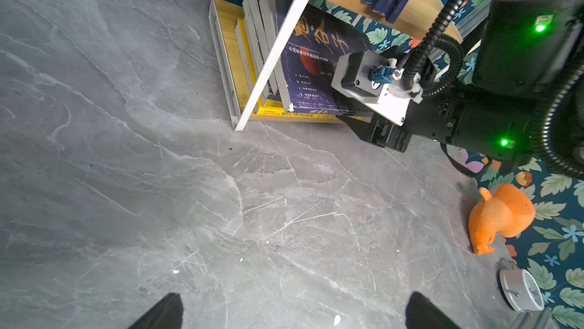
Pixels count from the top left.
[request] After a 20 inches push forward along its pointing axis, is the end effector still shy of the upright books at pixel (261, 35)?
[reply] Nope.
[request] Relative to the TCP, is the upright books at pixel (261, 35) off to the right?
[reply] Nope.
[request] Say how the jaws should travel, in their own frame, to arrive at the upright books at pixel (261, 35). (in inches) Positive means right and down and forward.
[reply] -1.6, -4.2, 11.0
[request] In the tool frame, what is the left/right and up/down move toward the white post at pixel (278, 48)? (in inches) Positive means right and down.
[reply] -0.5, -3.6
